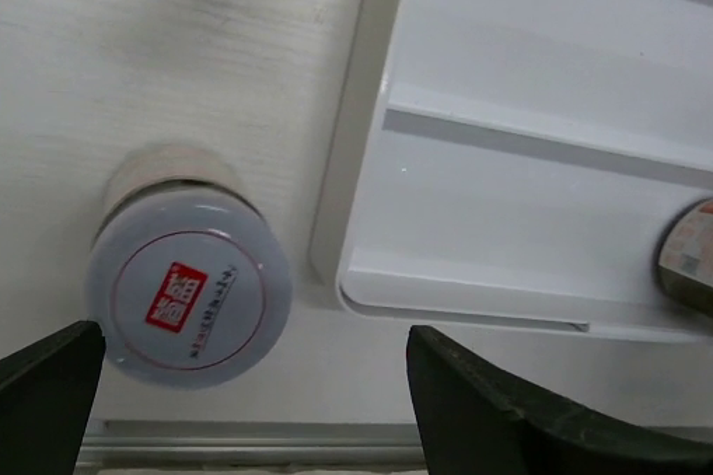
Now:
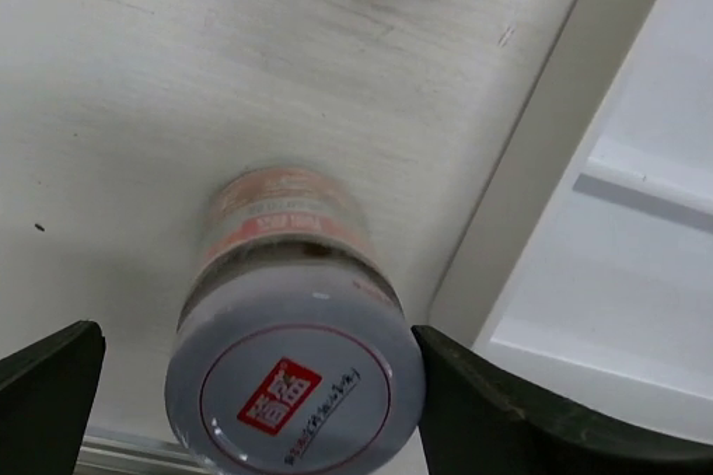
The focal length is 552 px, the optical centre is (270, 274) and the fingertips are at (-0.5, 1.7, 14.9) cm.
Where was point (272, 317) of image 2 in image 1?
[158, 228]
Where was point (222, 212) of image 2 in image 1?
[115, 185]
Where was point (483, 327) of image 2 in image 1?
[341, 258]
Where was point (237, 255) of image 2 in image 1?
[128, 197]
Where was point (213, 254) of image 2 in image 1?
[110, 206]
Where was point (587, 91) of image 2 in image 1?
[379, 47]
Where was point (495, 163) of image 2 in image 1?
[335, 120]
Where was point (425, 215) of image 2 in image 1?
[287, 172]
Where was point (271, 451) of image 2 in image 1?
[178, 348]
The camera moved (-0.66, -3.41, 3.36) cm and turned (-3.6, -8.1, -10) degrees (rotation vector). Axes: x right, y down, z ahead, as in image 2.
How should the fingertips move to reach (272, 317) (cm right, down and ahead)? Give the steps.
In image 1: (158, 228)
Lens distortion: small
Without the rotation = (158, 228) rotated by (3.6, 8.1, 10) degrees = (249, 182)
Disparity in y = 182 − 317 = -135 px
Pixels from centre = 182 − 274 = -92 px
Depth = (focal length × move down − pixels from centre × move ahead) / disparity = (552 × (-3.41) − (-92) × 3.36) / (-135) = (-1882.32 − (-309.12)) / (-135) = -1573.2 / (-135) = 11.7 cm
Right of the camera = (x − centre x) × depth / focal length = (272 − 270) × 11.7 / 552 = 0.0 cm
Down from the camera = (y − centre y) × depth / focal length = (317 − 274) × 11.7 / 552 = 0.9 cm
From the fingertips = (right, down, depth) − fingertips = (0.0, 0.9, 11.7) − (-0.5, 1.7, 14.9) = (0.5, -0.8, -3.2) cm
If I closed now, would that point be between the fingertips? no
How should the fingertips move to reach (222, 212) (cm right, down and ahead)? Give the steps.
In image 1: (115, 185)
Lens distortion: small
Without the rotation = (115, 185) rotated by (3.6, 8.1, 10) degrees = (215, 133)
Disparity in y = 133 − 212 = -79 px
Pixels from centre = 133 − 274 = -141 px
Depth = (focal length × move down − pixels from centre × move ahead) / disparity = (552 × (-3.41) − (-141) × 3.36) / (-79) = (-1882.32 − (-473.76)) / (-79) = -1408.56 / (-79) = 17.8 cm
Right of the camera = (x − centre x) × depth / focal length = (222 − 270) × 17.8 / 552 = -1.5 cm
Down from the camera = (y − centre y) × depth / focal length = (212 − 274) × 17.8 / 552 = -2.0 cm
From the fingertips = (right, down, depth) − fingertips = (-1.5, -2.0, 17.8) − (-0.5, 1.7, 14.9) = (-1.0, -3.7, 2.9) cm
If I closed now, would that point be between the fingertips? no
